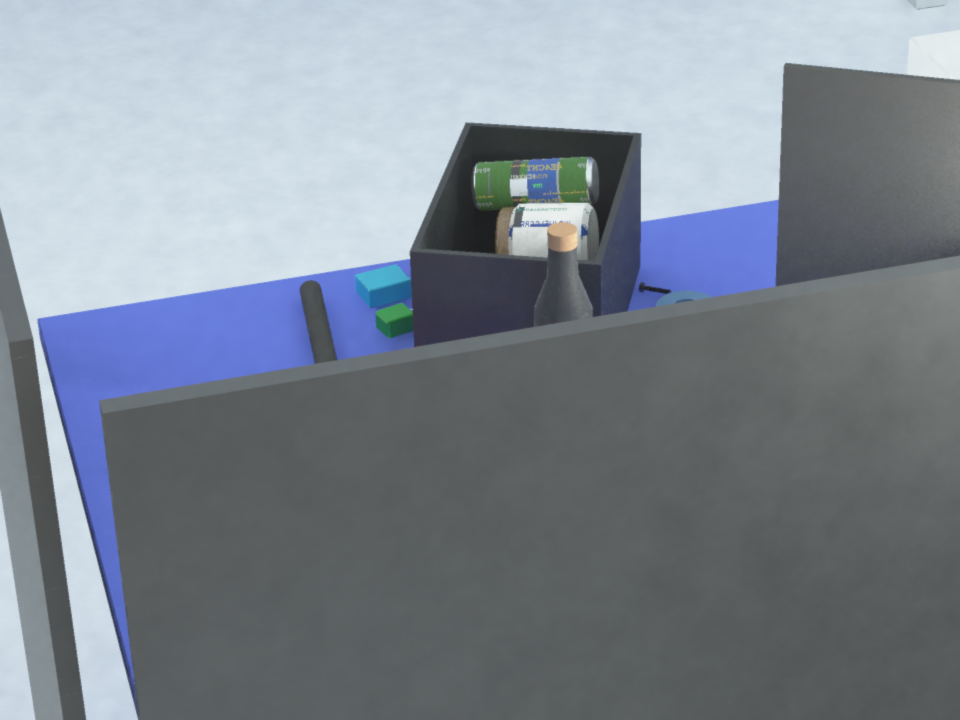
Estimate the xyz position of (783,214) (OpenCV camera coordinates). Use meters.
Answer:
(0.297, -0.142, 2.538)

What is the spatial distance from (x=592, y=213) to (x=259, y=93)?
95.67 inches

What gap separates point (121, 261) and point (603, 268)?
206.3 cm

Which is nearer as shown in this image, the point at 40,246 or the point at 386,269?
the point at 386,269

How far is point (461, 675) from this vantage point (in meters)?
2.234

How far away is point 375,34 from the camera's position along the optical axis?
17.607 feet

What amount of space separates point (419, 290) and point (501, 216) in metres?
0.157

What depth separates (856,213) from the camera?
2.514 m

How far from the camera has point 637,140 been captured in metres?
2.880

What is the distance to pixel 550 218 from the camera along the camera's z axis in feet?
9.143

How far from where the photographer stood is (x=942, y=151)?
2.454 m

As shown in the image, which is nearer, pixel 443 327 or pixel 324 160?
pixel 443 327

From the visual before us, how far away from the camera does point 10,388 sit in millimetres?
2197

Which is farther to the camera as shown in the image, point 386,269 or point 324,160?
point 324,160

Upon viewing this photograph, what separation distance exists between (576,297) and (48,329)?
0.649 meters

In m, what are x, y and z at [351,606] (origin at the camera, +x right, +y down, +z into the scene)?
(-0.107, 0.206, 2.164)

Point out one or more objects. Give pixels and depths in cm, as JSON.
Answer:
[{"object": "can", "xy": [534, 182], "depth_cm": 282.2}, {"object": "block", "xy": [383, 286], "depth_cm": 291.2}]

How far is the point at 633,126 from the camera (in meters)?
4.975
